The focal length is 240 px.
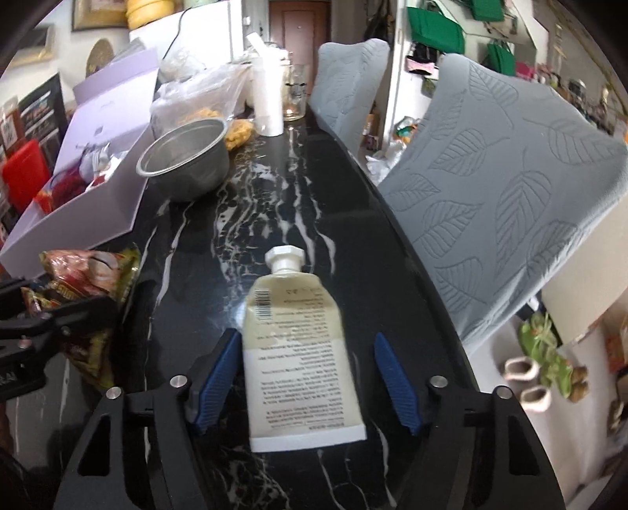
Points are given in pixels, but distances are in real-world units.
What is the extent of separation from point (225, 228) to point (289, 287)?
0.10 meters

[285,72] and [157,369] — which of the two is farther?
[285,72]

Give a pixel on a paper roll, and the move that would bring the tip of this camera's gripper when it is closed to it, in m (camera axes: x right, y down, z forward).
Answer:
[269, 102], offset (-0.057, -0.271, 0.152)

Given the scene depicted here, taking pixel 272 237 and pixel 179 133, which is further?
pixel 179 133

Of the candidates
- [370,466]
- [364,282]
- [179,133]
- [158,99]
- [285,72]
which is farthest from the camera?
[285,72]

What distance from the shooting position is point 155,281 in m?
0.15

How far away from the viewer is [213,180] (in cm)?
20.0

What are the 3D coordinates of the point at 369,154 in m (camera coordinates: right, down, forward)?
(0.511, -0.955, 1.836)

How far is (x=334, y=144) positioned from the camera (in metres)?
0.30

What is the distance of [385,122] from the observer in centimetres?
162.4

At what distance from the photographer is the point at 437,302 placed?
0.14 m

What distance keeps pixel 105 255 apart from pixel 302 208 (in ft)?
0.51

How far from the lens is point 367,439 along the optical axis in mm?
91

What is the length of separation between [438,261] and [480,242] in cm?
8.4

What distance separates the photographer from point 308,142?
30.1 cm

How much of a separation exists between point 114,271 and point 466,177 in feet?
1.51

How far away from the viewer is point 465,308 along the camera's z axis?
307 mm

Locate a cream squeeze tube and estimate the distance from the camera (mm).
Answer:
(294, 345), 108 mm

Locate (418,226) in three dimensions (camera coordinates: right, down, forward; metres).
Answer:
(0.202, -0.077, 0.410)
